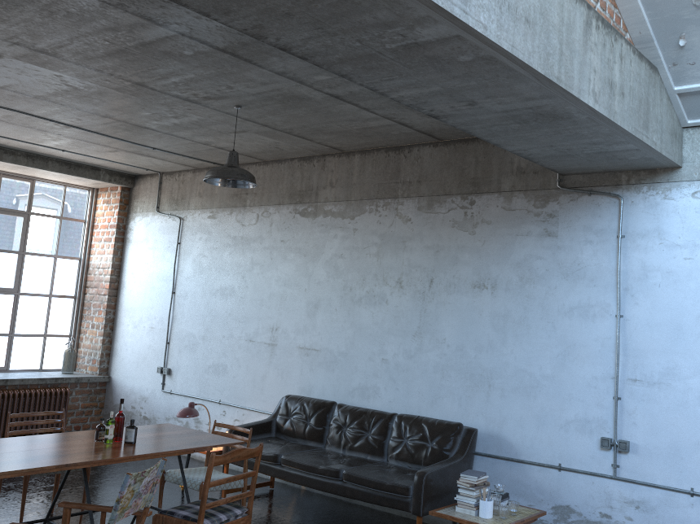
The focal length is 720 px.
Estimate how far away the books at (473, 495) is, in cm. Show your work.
Edges: (456, 494), (486, 497)
Physical size ~ 25.0 cm
Size in the image = sqrt((486 - 456)**2 + (497 - 494)**2) = 30 px
Distance = focal length * physical size / size in the image = 720 * 25.0 / 30 = 600.0 cm
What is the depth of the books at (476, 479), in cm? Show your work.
Edges: (459, 478), (487, 479)
Physical size ~ 23.5 cm
Size in the image = sqrt((487 - 459)**2 + (479 - 478)**2) = 28 px
Distance = focal length * physical size / size in the image = 720 * 23.5 / 28 = 604.3 cm
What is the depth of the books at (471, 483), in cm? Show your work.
Edges: (456, 482), (489, 483)
Physical size ~ 27.5 cm
Size in the image = sqrt((489 - 456)**2 + (483 - 482)**2) = 33 px
Distance = focal length * physical size / size in the image = 720 * 27.5 / 33 = 600.0 cm
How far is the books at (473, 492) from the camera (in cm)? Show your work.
Edges: (457, 489), (488, 489)
Physical size ~ 25.3 cm
Size in the image = 488 - 457 = 31 px
Distance = focal length * physical size / size in the image = 720 * 25.3 / 31 = 587.6 cm
